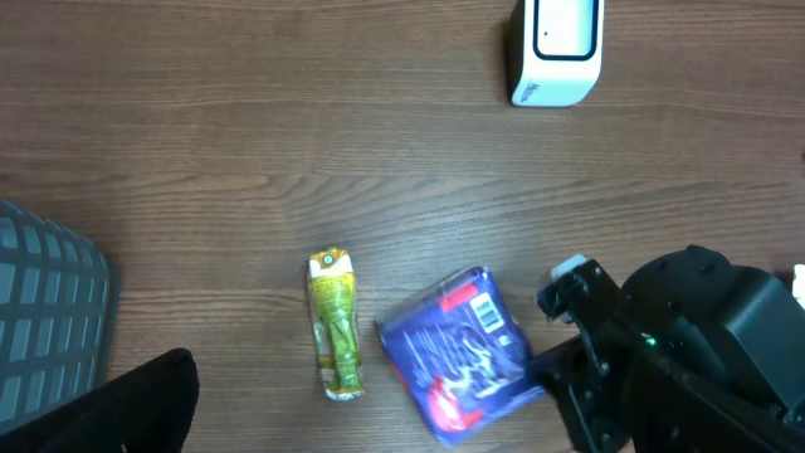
Operator: If you convert top-origin pixel y to y-up coordinates using y' = height - y, which has the larger y', the purple packet seen at x=457, y=347 or the slim green-yellow packet seen at x=331, y=276? Return JSON.
Robot: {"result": "the slim green-yellow packet"}
Operator: A tight bounding box around the slim green-yellow packet seen at x=331, y=276 must grow to also include the purple packet seen at x=457, y=347. Which side edge has to be pushed outward, the left or right one? Return JSON.
Robot: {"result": "right"}
Operator: If this photo were rotated 180 degrees, would the purple packet seen at x=457, y=347 end up to the left or right of the slim green-yellow packet seen at x=331, y=276? Return JSON.
Robot: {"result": "left"}
